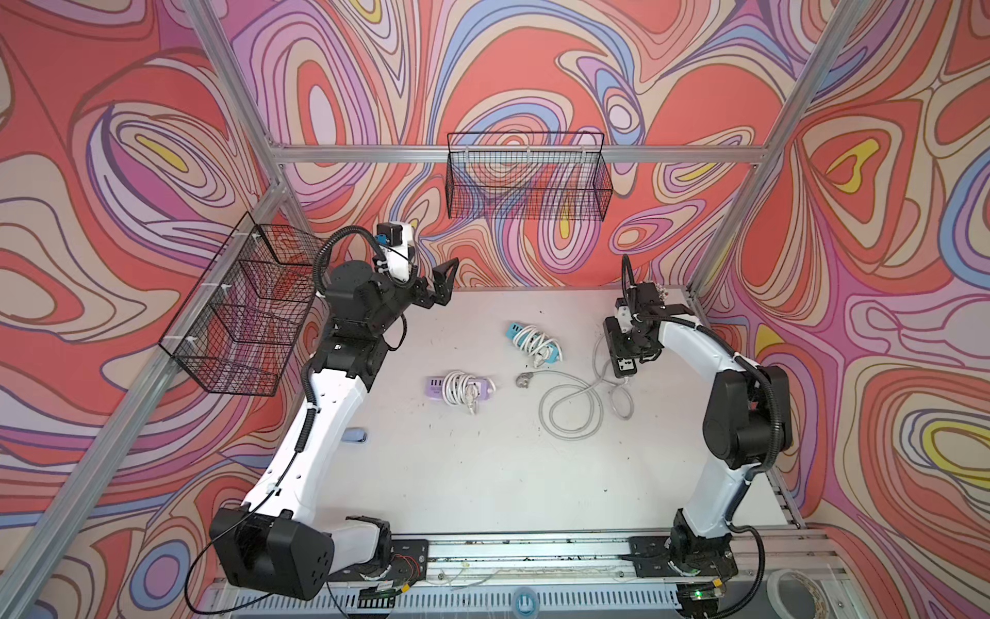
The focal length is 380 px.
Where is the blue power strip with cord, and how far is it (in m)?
(543, 350), 0.996 m
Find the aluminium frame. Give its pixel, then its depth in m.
(760, 154), 0.910 m
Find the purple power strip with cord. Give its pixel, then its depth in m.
(459, 388), 0.919 m
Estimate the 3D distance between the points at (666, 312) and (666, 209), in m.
0.479
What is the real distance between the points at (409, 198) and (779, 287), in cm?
94.8
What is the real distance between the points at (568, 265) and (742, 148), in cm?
52.5
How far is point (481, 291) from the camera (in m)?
1.245
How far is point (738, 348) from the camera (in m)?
1.050
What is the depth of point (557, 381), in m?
1.008
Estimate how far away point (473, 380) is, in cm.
95.0
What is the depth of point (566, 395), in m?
0.987
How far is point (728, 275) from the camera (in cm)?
109.8
